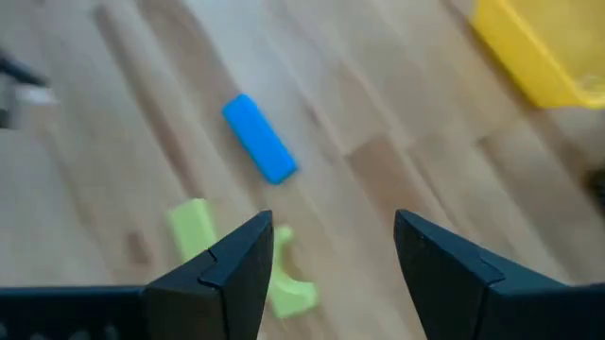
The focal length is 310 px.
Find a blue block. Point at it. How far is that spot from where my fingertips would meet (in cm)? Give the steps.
Where the fingertips would meet: at (336, 223), depth ≈ 10.9 cm
Blue block: at (242, 114), depth ≈ 24.6 cm
Forward = object depth - fingertip depth = 24.6 - 10.9 = 13.7 cm
Right of the fingertips ≈ -6.2 cm
Down from the fingertips ≈ -6.4 cm
Straight-line distance = sqrt(forward^2 + right^2 + down^2) = sqrt(13.7^2 + (-6.2)^2 + (-6.4)^2) = 16.3 cm
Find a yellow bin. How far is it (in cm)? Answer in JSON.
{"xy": [568, 34], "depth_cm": 23.4}
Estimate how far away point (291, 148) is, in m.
0.257
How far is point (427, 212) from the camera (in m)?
0.243
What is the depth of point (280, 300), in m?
0.219
